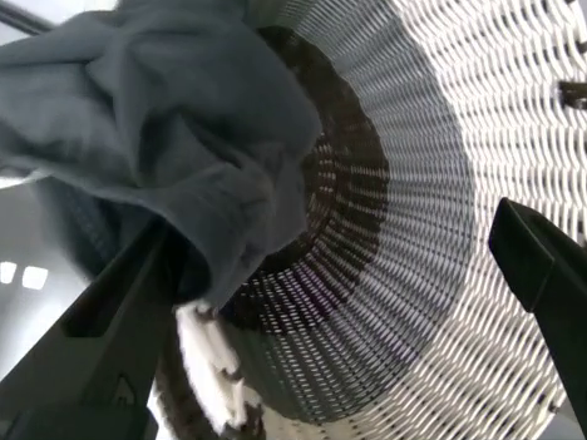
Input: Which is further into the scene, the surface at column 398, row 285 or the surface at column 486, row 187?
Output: The surface at column 398, row 285.
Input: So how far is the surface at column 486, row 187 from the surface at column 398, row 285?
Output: Estimated: 6.4 inches.
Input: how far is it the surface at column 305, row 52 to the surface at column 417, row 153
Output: About 6.6 inches apart.
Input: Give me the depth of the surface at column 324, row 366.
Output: Roughly 19.3 inches.
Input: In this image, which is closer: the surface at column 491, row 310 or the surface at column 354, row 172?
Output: Going with the surface at column 491, row 310.
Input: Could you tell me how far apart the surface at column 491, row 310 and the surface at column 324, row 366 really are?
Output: Estimated: 8.1 inches.
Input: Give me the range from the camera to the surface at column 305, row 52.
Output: About 17.9 inches.
